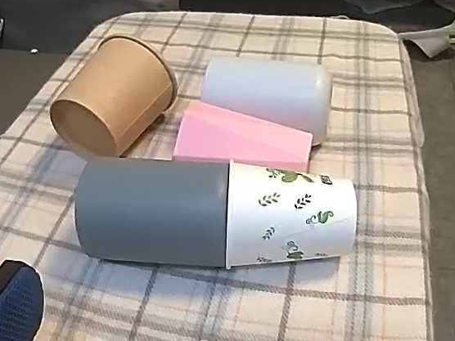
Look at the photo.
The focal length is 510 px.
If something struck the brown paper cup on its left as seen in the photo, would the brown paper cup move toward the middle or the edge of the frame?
the middle

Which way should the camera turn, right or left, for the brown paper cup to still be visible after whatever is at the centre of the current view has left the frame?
left

